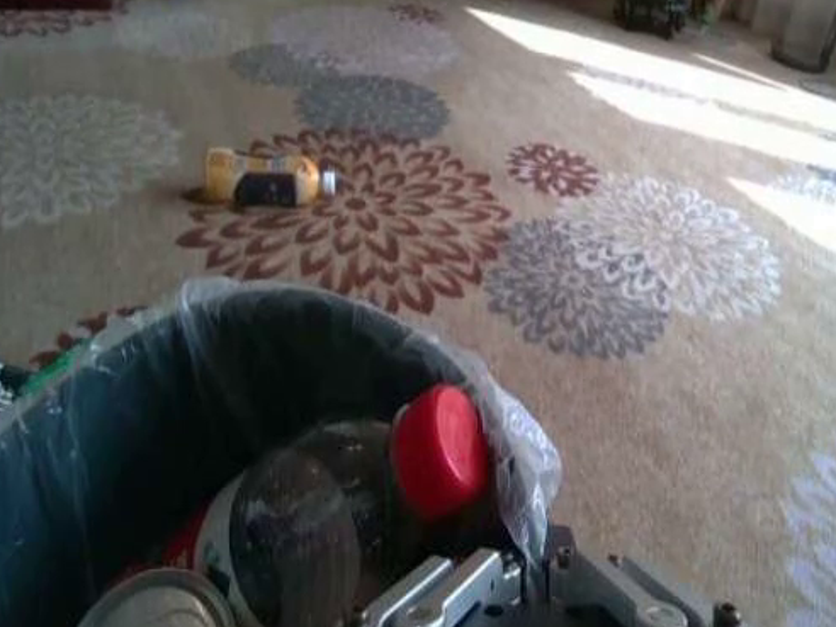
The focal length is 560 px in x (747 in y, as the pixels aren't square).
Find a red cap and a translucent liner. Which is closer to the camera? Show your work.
Red cap: pixel (440, 449), depth: about 16.2 cm
Translucent liner: pixel (199, 310), depth: about 21.7 cm
Compare the depths: 16.2 < 21.7
Answer: red cap
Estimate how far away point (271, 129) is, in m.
1.166
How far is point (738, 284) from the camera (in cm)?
99.0
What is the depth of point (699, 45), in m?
2.131
